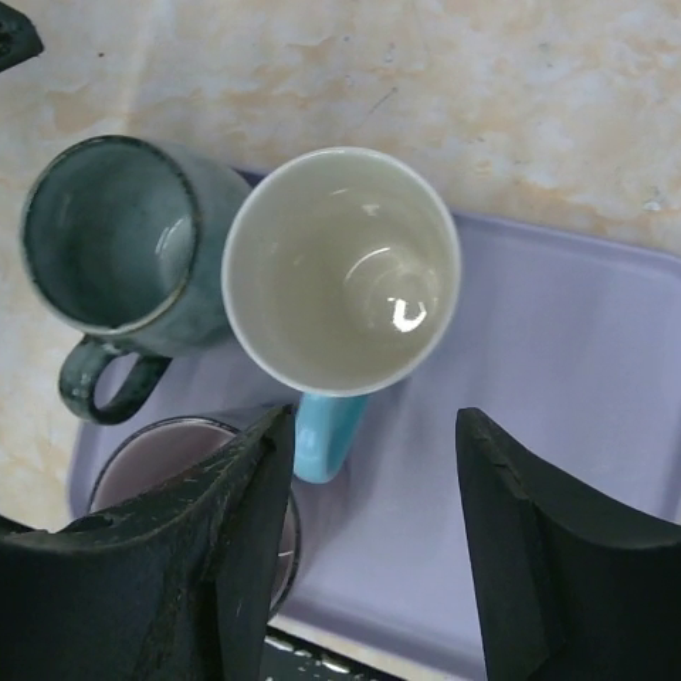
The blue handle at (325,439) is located 49 millimetres from the end effector's fingertips.
